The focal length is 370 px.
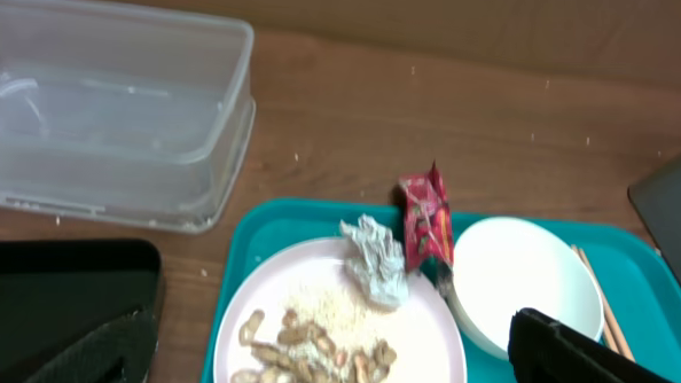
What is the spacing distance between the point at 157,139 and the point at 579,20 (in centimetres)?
55.6

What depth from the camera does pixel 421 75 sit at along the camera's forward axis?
20.51 inches

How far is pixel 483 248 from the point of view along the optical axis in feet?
1.031

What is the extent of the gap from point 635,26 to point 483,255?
0.430 m

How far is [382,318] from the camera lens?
0.305 metres

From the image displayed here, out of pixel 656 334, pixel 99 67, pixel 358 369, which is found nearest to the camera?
pixel 358 369

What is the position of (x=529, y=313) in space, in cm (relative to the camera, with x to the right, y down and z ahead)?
(4.5, 2.9, 8.9)

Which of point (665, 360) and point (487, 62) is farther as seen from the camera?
point (487, 62)

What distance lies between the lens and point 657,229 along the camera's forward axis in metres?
0.393

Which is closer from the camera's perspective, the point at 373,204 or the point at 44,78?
the point at 373,204

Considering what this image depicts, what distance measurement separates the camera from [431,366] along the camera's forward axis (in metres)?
0.285

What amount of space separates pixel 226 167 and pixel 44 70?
0.923 feet

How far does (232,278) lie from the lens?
12.18 inches

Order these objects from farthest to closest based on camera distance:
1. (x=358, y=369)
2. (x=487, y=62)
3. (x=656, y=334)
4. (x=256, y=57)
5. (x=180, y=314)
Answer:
1. (x=487, y=62)
2. (x=256, y=57)
3. (x=656, y=334)
4. (x=180, y=314)
5. (x=358, y=369)

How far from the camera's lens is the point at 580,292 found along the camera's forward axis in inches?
11.97

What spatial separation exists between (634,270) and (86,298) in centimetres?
50.0

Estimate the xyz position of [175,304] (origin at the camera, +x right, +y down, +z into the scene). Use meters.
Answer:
(-0.136, 0.093, 0.304)

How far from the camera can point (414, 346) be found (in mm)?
293

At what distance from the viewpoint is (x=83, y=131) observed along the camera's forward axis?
39.5 centimetres

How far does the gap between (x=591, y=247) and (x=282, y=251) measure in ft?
1.014

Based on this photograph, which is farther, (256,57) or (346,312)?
(256,57)

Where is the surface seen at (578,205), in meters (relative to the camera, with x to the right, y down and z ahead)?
(0.262, 0.016, 0.413)

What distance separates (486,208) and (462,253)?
0.113 meters
